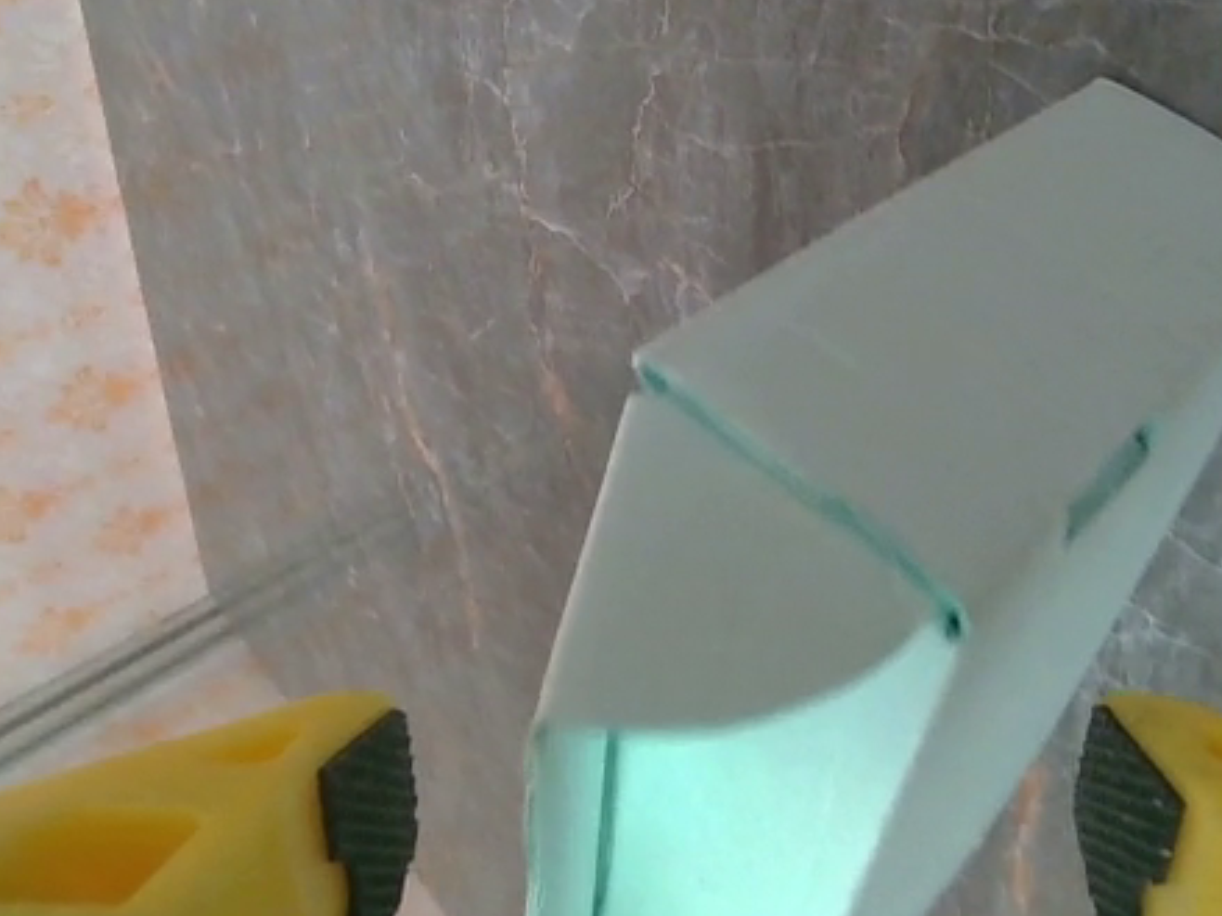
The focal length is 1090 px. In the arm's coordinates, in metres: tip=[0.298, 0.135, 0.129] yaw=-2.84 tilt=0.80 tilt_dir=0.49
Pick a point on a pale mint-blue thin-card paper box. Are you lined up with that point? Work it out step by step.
Pale mint-blue thin-card paper box: pixel (900, 477)
Spot straight below the gripper: (853, 646)
Offset right in the picture ≈ -0.003 m
Offset up in the picture ≈ 0.014 m
Picture right, in the arm's axes = (cos(yaw), sin(yaw)) = (cos(-2.84), sin(-2.84)) = (-0.955, -0.297)
Picture up, in the arm's axes = (-sin(yaw), cos(yaw)) = (0.297, -0.955)
Move = offset right * picture right + offset up * picture up = -0.003 * (-0.955, -0.297) + 0.014 * (0.297, -0.955) = (0.007, -0.012) m
New position = tip + move = (0.298, 0.135) + (0.007, -0.012) = (0.305, 0.123) m
Distance to move = sqrt(0.007^2 + (-0.012)^2) = 0.014 m
Lined up (within 0.02 m)? 0.014 < 0.02, so yes
